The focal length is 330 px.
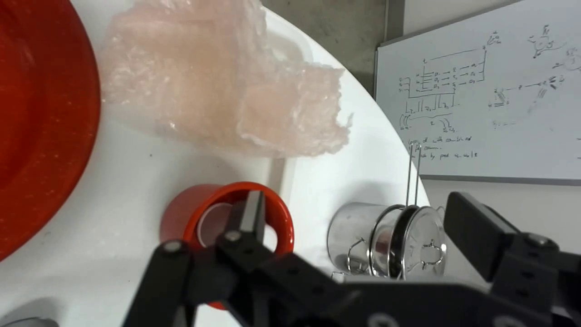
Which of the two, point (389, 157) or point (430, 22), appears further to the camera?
point (430, 22)

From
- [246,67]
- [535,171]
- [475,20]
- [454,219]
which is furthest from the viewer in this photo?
[475,20]

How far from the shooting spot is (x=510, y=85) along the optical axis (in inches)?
48.12

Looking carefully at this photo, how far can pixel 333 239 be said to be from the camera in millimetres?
416

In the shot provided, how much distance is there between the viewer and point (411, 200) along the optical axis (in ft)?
1.727

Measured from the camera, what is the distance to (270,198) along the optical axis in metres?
0.246

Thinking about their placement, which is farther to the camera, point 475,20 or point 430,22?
point 430,22

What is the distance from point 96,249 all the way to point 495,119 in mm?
1379

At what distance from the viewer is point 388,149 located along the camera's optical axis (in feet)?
1.618

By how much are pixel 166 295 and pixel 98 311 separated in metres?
0.243

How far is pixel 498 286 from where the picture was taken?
0.088m

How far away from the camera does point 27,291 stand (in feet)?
0.807

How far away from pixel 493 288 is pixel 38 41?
11.93 inches

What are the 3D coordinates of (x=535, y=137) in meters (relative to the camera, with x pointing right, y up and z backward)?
(0.844, 0.094, -1.150)

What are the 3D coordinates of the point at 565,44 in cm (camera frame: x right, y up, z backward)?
(90.3, 39.6, -109.7)

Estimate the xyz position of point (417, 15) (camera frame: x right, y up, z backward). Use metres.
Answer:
(0.619, 0.731, -1.630)

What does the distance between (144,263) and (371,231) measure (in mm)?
236

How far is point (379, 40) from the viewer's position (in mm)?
1776

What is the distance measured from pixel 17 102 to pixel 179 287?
236 millimetres

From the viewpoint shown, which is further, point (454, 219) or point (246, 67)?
point (246, 67)

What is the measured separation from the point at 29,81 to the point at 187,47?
12.8 centimetres

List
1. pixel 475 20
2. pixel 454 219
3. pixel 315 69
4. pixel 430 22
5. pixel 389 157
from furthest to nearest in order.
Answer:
pixel 430 22 > pixel 475 20 > pixel 389 157 > pixel 315 69 > pixel 454 219

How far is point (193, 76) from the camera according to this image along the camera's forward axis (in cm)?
31.7
